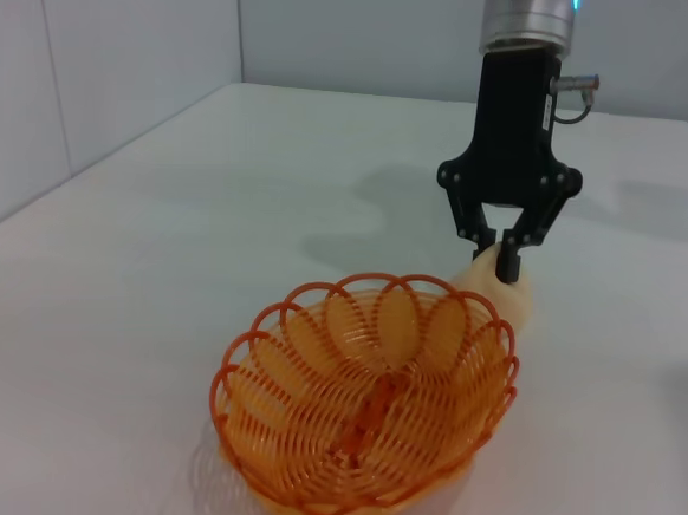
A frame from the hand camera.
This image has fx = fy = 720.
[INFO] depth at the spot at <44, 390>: 35.6 centimeters
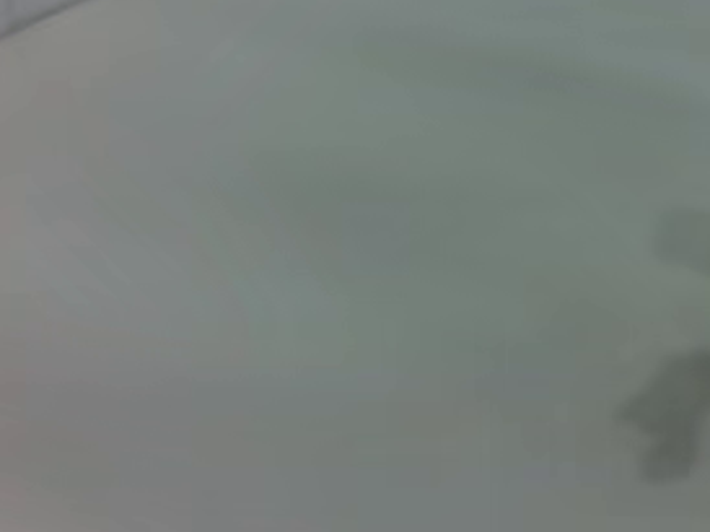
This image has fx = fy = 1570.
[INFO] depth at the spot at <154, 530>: 35.1 centimeters
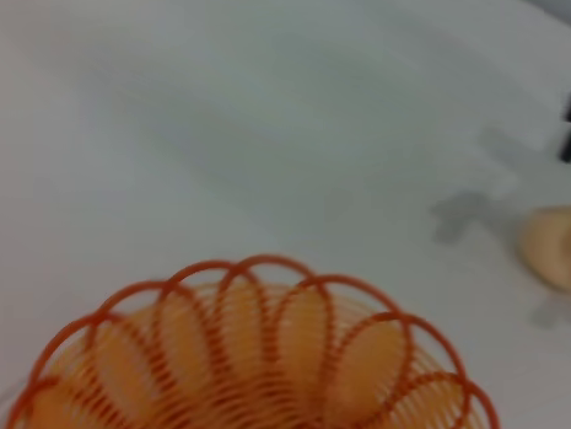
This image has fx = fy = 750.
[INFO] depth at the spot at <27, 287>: 27.7 centimeters
